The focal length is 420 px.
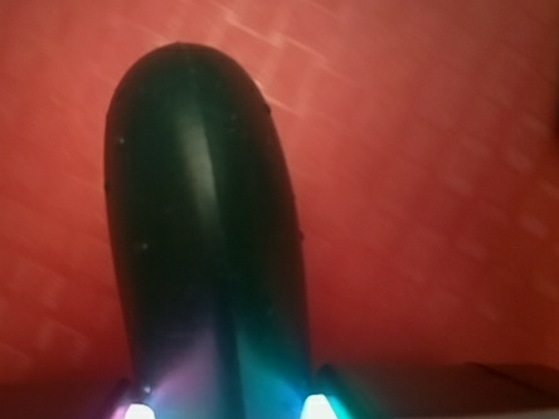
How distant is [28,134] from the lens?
70 mm

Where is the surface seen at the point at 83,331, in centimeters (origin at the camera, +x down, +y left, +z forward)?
(2.3, 3.7, 7.3)

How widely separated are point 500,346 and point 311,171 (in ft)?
0.17

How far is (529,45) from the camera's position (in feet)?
0.27

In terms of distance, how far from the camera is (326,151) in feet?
0.25

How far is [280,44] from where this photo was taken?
76 mm

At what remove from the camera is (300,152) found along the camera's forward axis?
0.252 ft

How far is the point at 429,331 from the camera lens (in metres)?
0.08

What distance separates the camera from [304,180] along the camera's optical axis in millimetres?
77

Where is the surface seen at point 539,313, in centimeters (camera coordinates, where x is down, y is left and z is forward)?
(2.0, -5.1, 8.5)

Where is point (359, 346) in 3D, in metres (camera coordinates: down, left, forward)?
(0.026, -0.015, 0.080)

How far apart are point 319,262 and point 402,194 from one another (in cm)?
1.9

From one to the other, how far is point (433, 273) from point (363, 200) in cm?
1.9

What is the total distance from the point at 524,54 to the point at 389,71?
26 millimetres

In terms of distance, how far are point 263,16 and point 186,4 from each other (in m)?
0.01

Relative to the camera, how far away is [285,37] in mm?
76

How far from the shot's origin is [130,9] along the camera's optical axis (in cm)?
7.2

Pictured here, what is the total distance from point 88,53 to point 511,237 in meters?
0.09
